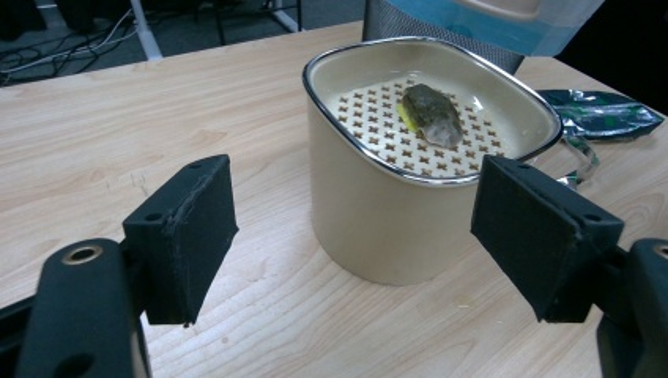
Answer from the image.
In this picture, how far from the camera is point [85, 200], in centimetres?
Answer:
~29.0 cm
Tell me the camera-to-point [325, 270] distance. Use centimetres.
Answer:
~26.9 cm
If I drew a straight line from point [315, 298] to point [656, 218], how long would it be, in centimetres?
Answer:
~35.6 cm
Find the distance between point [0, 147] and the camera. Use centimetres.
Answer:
~32.0 cm
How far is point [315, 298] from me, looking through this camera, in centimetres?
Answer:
~25.3 cm
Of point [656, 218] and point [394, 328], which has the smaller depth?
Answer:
point [394, 328]
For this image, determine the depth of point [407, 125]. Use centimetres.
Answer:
~23.3 cm
